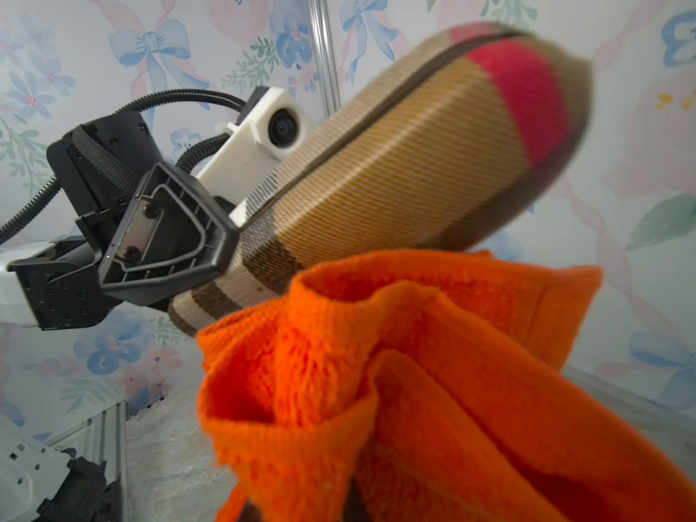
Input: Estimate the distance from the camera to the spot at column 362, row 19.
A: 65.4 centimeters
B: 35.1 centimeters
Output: A
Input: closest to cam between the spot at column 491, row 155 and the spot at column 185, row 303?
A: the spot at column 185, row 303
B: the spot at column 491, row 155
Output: B
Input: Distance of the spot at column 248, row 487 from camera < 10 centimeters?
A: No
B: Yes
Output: B
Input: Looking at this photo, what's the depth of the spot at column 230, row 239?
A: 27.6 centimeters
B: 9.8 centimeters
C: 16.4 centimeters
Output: B
